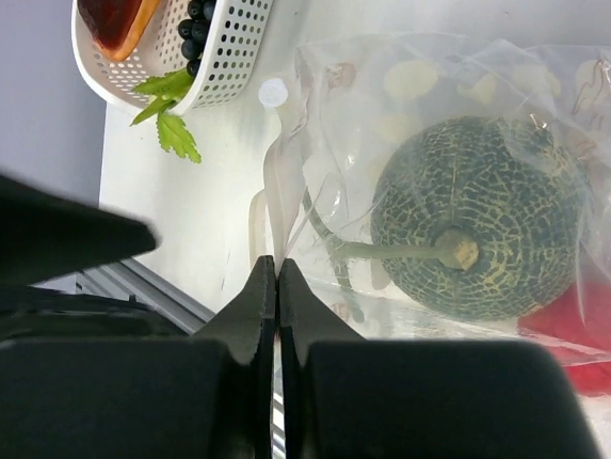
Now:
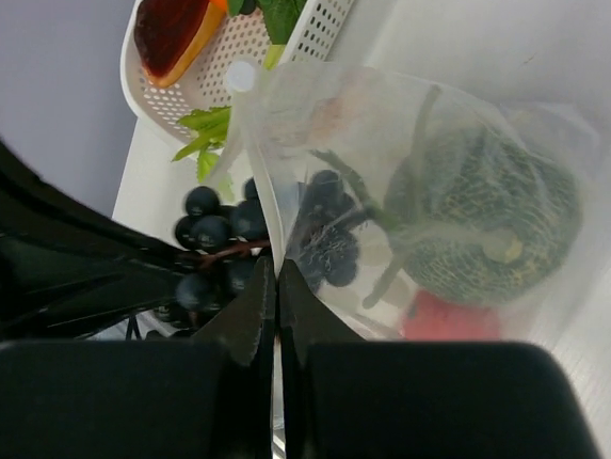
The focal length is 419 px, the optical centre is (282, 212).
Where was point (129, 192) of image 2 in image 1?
[111, 178]
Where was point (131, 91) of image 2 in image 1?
[86, 67]
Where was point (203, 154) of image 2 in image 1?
[161, 116]
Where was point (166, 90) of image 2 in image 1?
[125, 63]
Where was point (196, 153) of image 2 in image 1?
[154, 116]
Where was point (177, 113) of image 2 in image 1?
[137, 84]
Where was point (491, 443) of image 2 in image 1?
on the gripper
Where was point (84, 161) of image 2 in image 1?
[62, 154]
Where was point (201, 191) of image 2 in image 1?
moved
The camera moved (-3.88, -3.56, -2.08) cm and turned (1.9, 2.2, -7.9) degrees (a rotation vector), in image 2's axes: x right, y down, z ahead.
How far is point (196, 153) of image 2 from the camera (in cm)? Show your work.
Match in image 1: (154, 116)
Lens distortion: small
Without the rotation = (154, 116) rotated by (-1.9, -2.2, 7.9) degrees = (151, 112)
Shift in x = 151 - 196 = -45 px
Pixels from centre = 151 - 282 = -131 px
Depth = (focal length * move right - pixels from centre * move ahead) / shift = (419 * (-3.88) - (-131) * (-2.08)) / (-45) = (-1625.72 - 272.48) / (-45) = -1898.2 / (-45) = 42.2 cm
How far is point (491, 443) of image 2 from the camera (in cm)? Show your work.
Match in image 1: it moves with the camera, so can't triangulate
Depth by eye ≈ 3.0 cm
